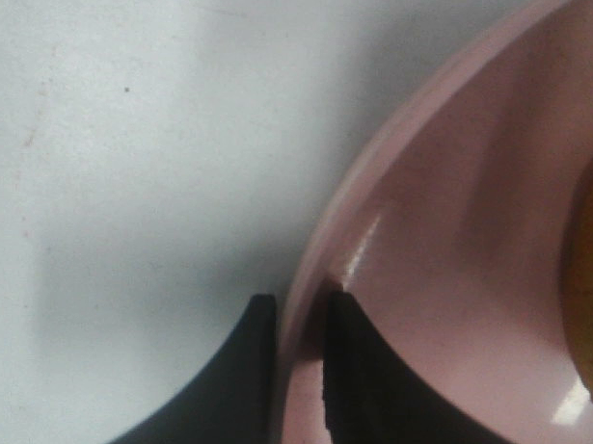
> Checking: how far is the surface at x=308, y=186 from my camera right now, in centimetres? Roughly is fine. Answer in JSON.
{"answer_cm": 11}
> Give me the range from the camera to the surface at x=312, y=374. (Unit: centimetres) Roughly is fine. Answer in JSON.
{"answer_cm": 12}
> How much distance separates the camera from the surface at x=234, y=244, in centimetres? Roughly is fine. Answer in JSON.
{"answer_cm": 11}
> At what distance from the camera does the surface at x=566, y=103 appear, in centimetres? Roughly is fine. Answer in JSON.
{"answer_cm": 10}
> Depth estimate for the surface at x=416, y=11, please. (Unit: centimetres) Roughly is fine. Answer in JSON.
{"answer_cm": 10}
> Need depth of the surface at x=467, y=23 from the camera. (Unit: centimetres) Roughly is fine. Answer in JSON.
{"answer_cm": 10}
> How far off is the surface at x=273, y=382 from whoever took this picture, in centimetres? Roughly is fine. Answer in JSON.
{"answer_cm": 11}
